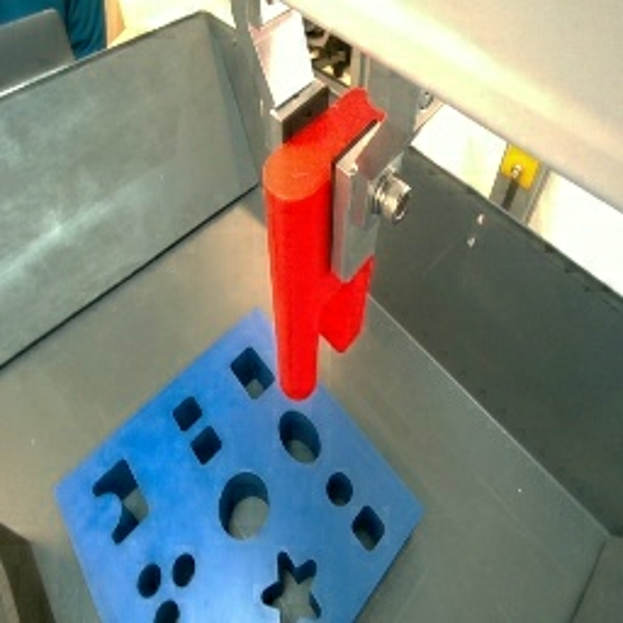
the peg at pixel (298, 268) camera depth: 0.136 meters
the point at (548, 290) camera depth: 0.343 meters
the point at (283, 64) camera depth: 0.123 meters
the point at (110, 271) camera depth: 0.500 meters
